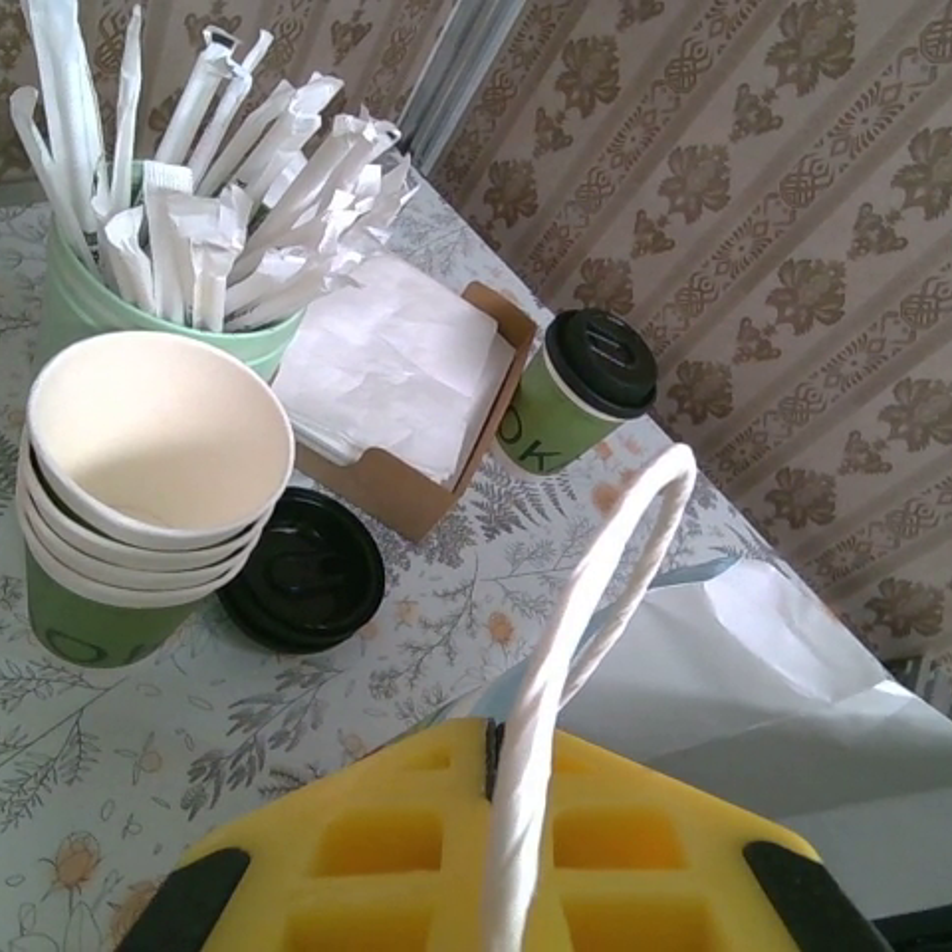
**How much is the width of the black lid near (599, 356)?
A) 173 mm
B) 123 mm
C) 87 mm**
C)

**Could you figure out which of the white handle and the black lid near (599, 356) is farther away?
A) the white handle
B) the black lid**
B)

